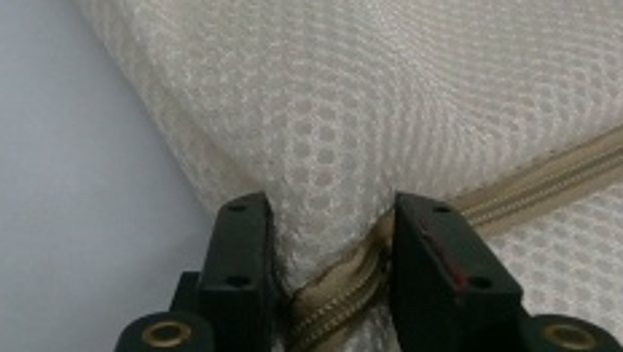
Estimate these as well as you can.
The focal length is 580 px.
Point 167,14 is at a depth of 12.1cm.
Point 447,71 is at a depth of 13.6cm.
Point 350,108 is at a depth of 10.1cm.
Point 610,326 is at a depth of 10.5cm.
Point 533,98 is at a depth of 12.5cm.
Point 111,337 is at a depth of 10.9cm.
